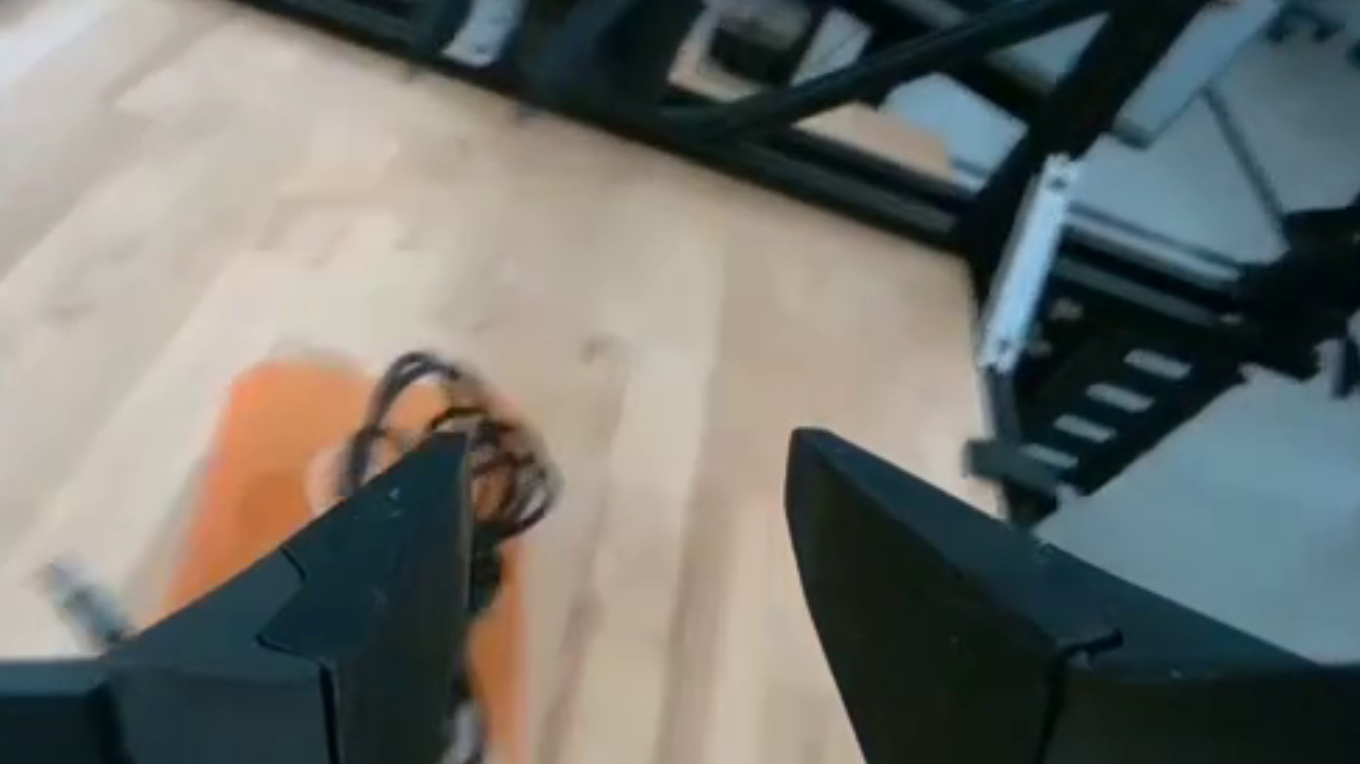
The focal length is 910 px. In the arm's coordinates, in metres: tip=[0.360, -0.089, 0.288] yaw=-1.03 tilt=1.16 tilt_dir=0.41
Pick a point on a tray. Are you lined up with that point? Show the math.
Tray: at (280, 500)
Going straight down, the gripper lands: below the picture
Offset right in the picture ≈ -0.058 m
Offset up in the picture ≈ 0.162 m
Picture right, in the arm's axes = (cos(yaw), sin(yaw)) = (cos(-1.03), sin(-1.03)) = (0.515, -0.857)
Picture up, in the arm's axes = (-sin(yaw), cos(yaw)) = (0.857, 0.515)
Move = offset right · picture right + offset up · picture up = -0.058 · (0.515, -0.857) + 0.162 · (0.857, 0.515) = (0.109, 0.133) m
Target = tip + move = (0.360, -0.089) + (0.109, 0.133) = (0.469, 0.044) m
Distance to move = √(0.109² + 0.133²) = 0.172 m
Lined up (within 0.02 m)? 0.172 ≥ 0.02, so no
